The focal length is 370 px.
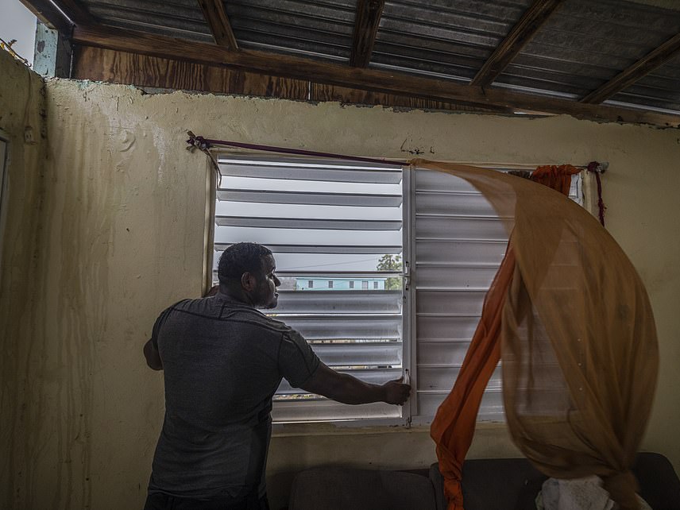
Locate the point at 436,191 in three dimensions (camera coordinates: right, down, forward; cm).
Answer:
(51, -33, 193)

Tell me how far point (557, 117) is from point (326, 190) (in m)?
1.36

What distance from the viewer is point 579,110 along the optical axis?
212 cm

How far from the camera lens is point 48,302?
66.4 inches

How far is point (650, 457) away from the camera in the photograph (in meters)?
1.78

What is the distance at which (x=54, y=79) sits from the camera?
1.78 m

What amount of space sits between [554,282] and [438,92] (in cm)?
128

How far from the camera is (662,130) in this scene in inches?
82.1

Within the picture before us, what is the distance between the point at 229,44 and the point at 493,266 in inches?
69.5

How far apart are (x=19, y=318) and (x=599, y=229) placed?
2.46 m

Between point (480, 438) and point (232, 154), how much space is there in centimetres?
190

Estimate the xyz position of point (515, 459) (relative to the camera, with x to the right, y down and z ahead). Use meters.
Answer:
(0.83, 0.97, 1.74)

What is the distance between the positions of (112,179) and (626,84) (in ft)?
8.76

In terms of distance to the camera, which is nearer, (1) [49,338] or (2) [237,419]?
(2) [237,419]

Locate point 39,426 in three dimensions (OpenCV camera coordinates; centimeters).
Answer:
(-133, 76, 164)

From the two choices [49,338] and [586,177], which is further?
[586,177]

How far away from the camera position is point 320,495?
153cm

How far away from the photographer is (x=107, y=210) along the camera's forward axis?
68.9 inches

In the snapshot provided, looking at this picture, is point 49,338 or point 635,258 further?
point 635,258

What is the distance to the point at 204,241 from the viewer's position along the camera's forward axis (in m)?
1.78

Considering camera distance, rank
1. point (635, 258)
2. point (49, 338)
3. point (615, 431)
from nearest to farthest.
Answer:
point (615, 431), point (49, 338), point (635, 258)

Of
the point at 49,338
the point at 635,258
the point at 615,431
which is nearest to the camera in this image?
the point at 615,431

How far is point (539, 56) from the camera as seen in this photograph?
180cm
